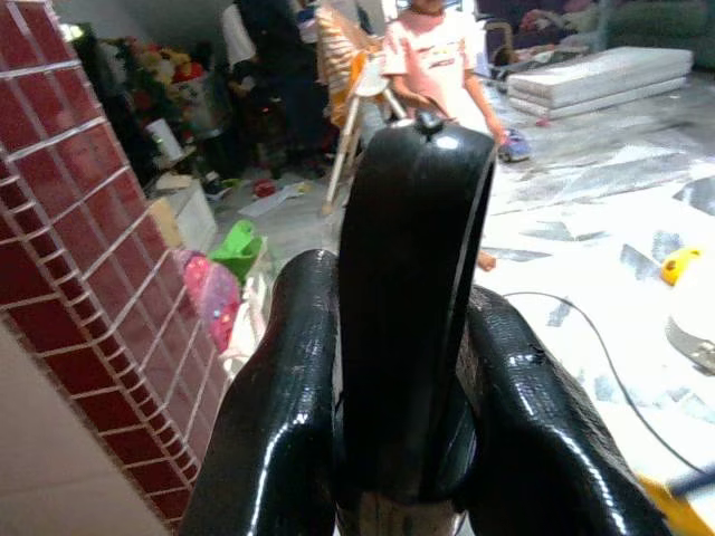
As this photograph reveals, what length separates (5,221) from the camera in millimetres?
303

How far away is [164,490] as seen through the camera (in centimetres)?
47.2

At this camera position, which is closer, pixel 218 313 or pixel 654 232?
pixel 218 313

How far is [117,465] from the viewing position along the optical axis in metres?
0.448

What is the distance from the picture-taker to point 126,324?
40.4cm

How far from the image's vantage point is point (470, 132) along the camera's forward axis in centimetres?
6.3

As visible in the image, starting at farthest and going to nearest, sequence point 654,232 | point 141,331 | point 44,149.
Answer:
point 654,232 > point 141,331 > point 44,149

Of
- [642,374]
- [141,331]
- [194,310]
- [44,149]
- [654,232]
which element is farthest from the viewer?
[654,232]

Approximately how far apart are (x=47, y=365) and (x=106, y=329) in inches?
2.18

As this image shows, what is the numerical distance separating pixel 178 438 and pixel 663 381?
3.363 ft

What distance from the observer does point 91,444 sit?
0.429 meters

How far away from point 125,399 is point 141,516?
0.626ft

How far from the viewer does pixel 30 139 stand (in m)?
0.333

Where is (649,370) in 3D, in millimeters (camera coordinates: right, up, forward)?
(663, -236, 1034)

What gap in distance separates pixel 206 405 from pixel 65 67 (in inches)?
14.78

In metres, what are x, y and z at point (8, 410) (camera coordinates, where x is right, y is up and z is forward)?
(-0.313, -0.127, 0.401)

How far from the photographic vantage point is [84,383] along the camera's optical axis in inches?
15.15

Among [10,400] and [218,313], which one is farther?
[218,313]

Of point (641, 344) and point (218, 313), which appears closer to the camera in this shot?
point (218, 313)

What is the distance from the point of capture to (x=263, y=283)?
1.038 meters

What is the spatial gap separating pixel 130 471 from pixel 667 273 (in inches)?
53.49

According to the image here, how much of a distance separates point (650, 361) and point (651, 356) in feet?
0.058

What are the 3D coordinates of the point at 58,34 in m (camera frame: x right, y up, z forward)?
(-0.268, 0.208, 0.401)
